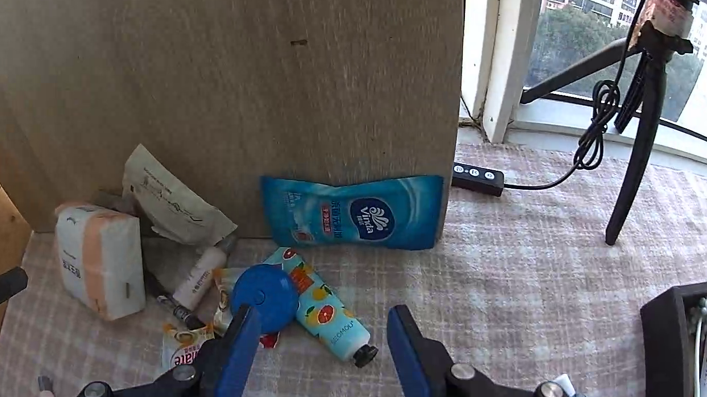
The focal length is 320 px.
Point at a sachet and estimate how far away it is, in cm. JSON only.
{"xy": [185, 347], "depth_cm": 20.8}
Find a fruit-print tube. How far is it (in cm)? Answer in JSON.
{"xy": [330, 316], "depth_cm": 20.1}
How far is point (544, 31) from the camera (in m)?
0.212
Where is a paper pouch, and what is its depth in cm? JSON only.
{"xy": [172, 197], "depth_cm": 20.8}
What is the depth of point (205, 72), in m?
0.157
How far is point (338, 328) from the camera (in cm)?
19.5
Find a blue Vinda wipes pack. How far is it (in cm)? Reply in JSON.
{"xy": [353, 213], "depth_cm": 21.4}
